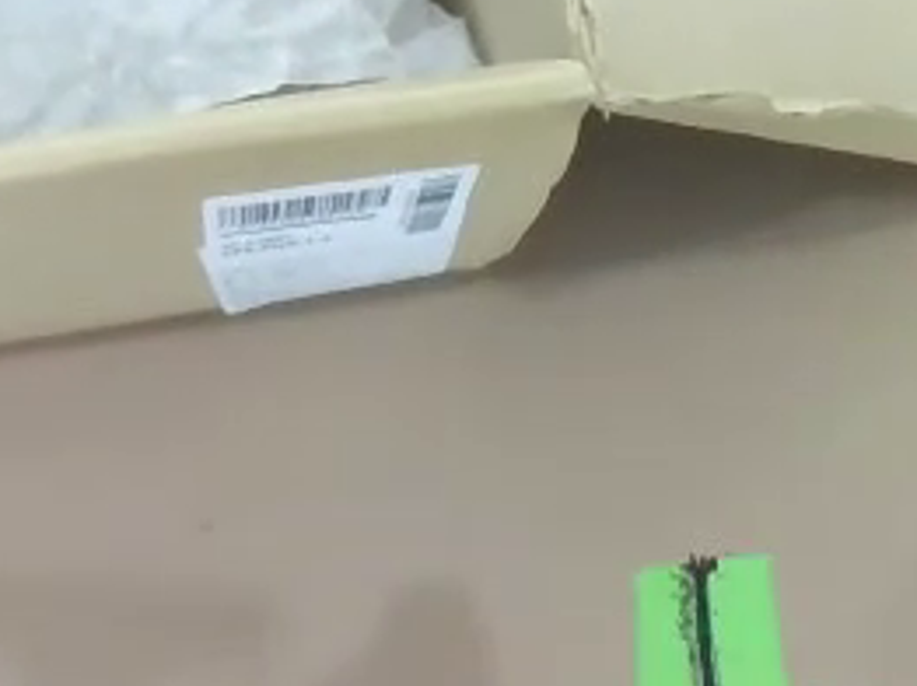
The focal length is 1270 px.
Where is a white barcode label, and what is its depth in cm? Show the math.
Location: (327, 239)
Endpoints: (201, 257), (461, 223)
Apparent size = sqrt((461 - 201)^2 + (257 - 223)^2) = 262 px
Actual size: about 5.1 cm
Distance = focal length * actual size / apparent size = 1270 * 5.1 / 262 = 24.7 cm
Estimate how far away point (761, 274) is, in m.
0.342
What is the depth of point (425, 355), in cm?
31.1
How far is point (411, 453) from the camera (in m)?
0.304
